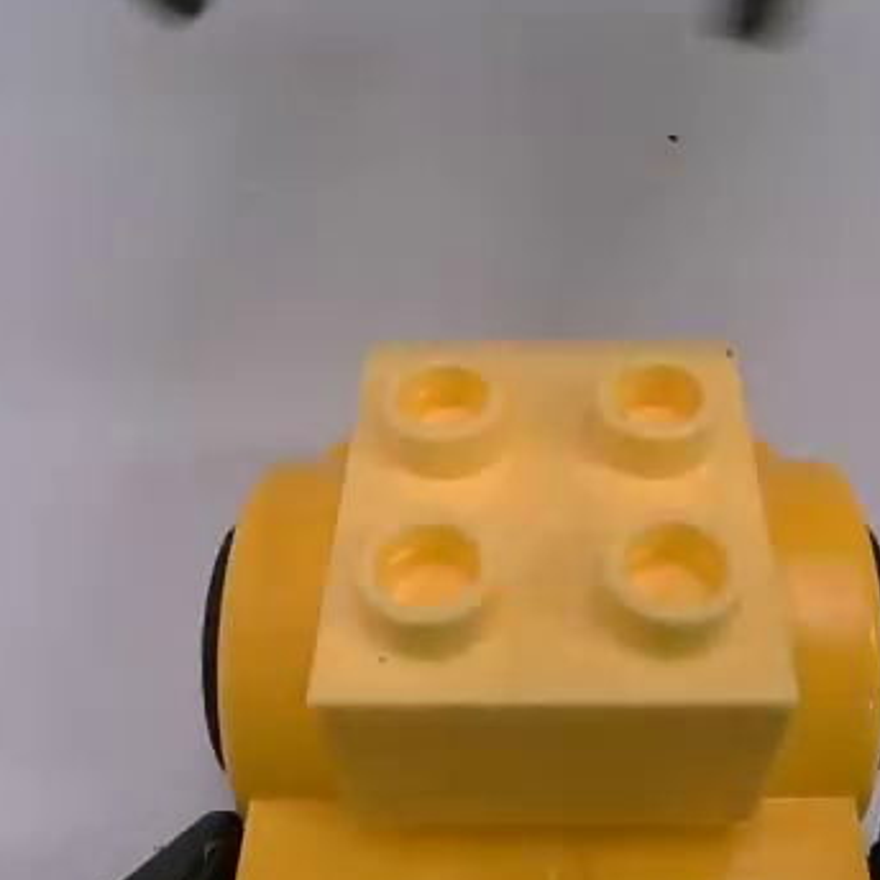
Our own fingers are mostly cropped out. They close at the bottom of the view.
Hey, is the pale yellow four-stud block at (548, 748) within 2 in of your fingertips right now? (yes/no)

Yes

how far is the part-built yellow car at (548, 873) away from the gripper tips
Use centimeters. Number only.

1.7

